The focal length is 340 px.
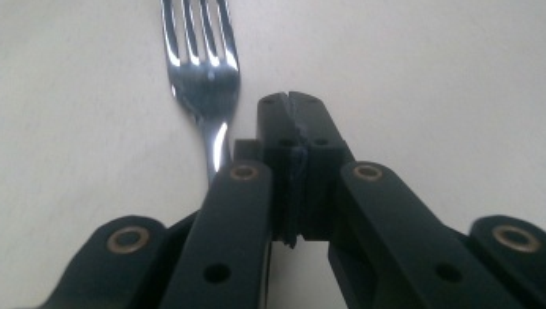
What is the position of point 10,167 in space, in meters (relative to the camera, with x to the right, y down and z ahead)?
(-0.081, 0.004, 0.103)

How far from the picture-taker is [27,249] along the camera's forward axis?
10.0 centimetres

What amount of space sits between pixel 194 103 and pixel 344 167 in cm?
5.9

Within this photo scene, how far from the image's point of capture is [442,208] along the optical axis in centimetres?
12.5

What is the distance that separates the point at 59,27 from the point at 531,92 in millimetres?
182

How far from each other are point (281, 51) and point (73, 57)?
7.1 cm

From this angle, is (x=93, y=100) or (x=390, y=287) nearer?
(x=390, y=287)

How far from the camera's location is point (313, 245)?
114 millimetres

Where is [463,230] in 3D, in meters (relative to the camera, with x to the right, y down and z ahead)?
(0.069, 0.028, 0.125)

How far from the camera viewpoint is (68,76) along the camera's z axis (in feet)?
0.36

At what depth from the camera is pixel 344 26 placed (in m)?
0.13

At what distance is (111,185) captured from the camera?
107mm

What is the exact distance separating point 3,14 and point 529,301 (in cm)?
15.7

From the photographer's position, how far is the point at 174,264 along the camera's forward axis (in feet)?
0.22

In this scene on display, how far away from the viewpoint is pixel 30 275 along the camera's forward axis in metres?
0.10

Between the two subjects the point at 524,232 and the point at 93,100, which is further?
the point at 93,100

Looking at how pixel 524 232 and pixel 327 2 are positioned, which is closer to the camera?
pixel 524 232
